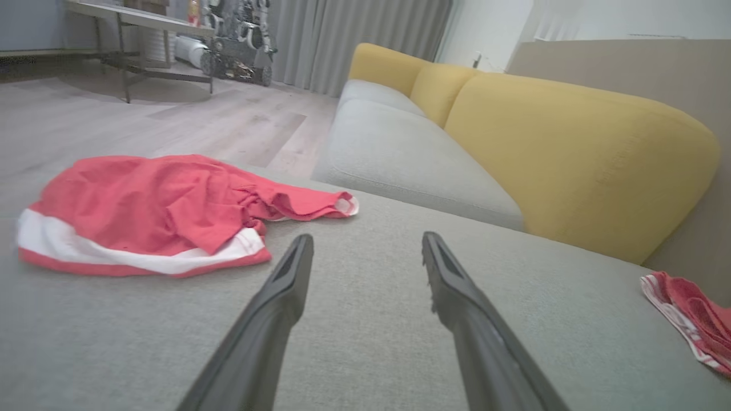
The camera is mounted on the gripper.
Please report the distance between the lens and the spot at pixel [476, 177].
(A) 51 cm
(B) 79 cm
(B)
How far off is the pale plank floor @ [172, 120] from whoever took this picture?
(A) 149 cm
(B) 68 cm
(A)
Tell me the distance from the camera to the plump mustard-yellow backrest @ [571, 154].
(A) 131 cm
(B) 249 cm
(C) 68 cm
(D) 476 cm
(C)
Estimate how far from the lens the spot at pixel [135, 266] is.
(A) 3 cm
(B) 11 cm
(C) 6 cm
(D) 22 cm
(D)
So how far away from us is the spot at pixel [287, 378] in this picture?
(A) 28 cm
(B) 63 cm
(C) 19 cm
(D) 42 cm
(C)
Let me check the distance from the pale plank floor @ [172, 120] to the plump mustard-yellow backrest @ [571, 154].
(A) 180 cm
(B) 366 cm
(A)
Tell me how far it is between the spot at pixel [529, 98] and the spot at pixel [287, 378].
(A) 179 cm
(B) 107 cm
(B)
